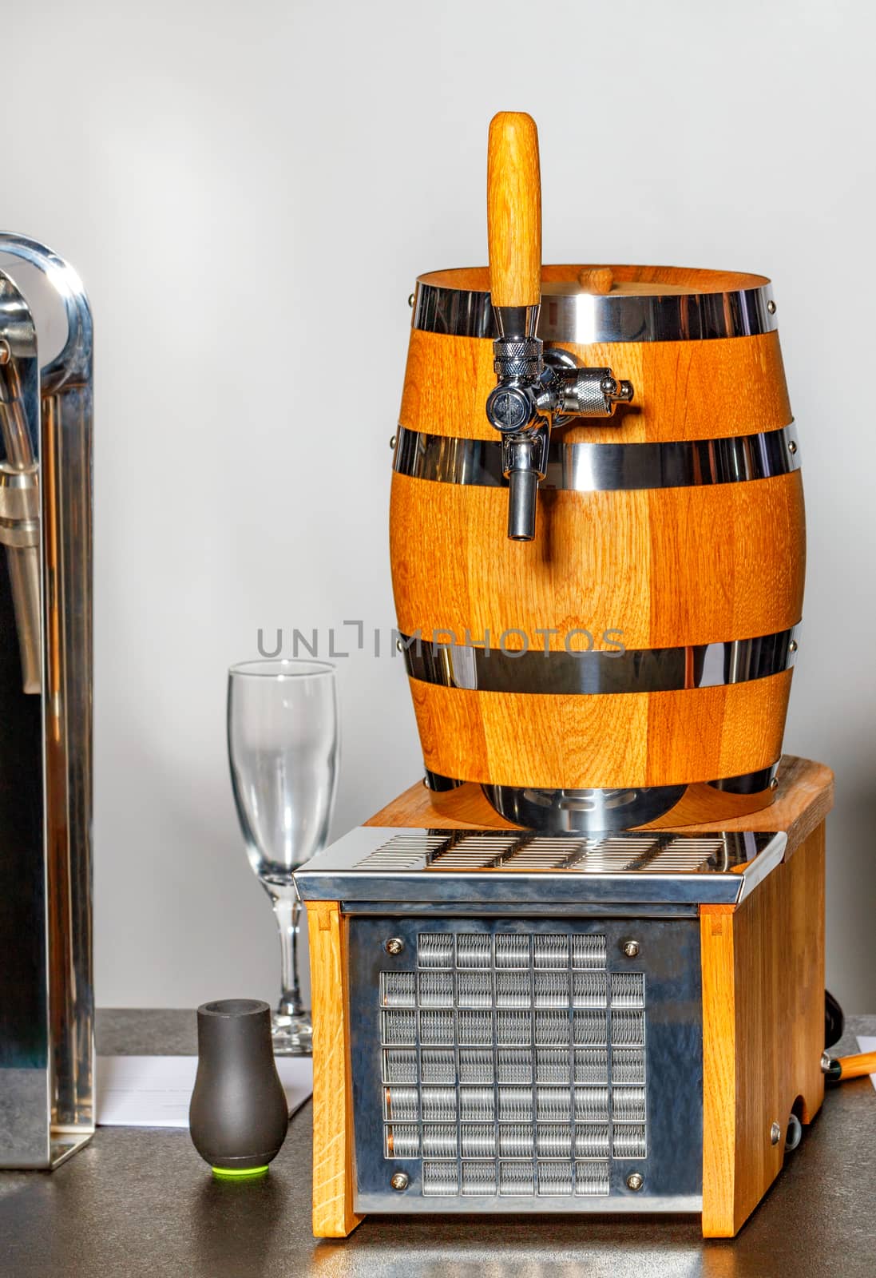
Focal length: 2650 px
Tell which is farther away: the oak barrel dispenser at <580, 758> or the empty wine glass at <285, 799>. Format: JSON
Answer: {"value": "empty wine glass"}
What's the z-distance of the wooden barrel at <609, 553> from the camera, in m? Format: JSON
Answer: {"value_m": 1.233}
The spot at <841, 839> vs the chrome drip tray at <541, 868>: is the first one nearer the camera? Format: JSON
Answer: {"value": false}
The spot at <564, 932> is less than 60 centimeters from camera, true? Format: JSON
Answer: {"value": false}
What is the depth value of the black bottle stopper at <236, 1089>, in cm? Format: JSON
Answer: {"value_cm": 126.6}
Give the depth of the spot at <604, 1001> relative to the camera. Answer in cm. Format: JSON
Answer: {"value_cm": 119.9}
